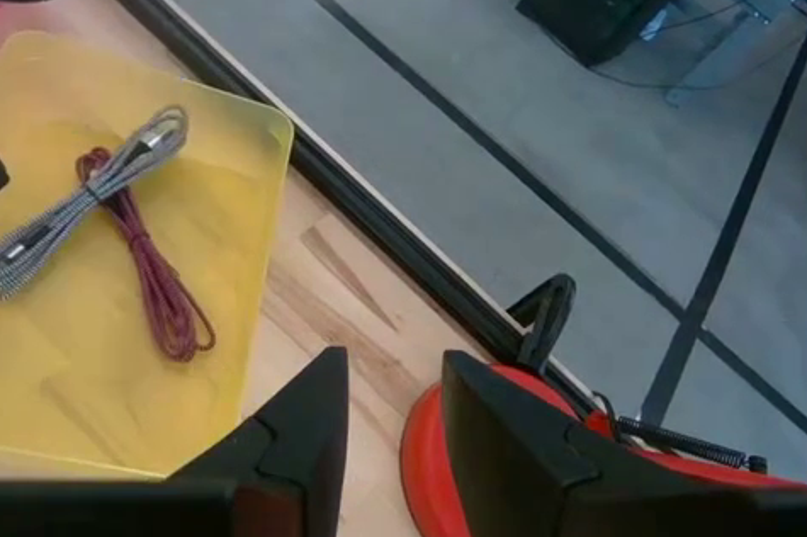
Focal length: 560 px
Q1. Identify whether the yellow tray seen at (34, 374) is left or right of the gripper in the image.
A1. The yellow tray seen at (34, 374)? left.

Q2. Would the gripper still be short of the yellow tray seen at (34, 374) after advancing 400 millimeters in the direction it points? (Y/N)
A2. N

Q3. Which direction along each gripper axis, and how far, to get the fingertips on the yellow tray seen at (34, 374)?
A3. It's 187 millimeters to the left, 106 millimeters down and 179 millimeters forward in the gripper's frame.

